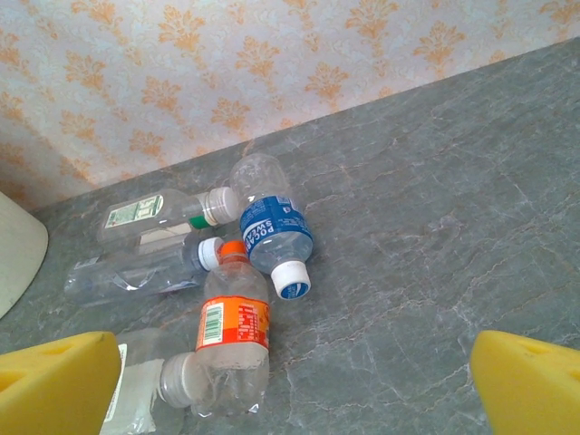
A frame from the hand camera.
- The orange-labelled bottle located at (234, 335) — how wide is it in reality? Give it in cm. Leave out the unit.
= 5.5
- Can you tell how far the orange-labelled bottle located at (234, 335) is from the camera? Give it in cm. Leave out the unit.
= 26.9
